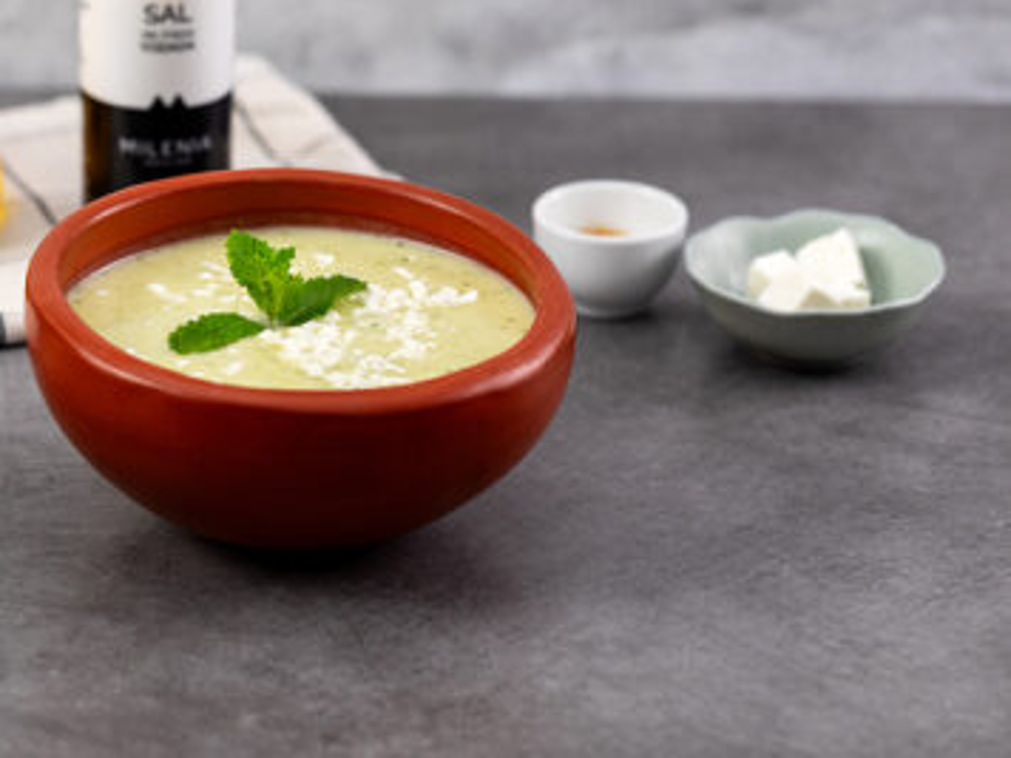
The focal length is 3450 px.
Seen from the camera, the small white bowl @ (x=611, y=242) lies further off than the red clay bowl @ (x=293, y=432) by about 0.22 m.
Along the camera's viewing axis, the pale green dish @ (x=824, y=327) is 1.22 m out.
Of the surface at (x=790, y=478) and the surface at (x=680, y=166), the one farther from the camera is the surface at (x=680, y=166).
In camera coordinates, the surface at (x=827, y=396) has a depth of 1.23 m.
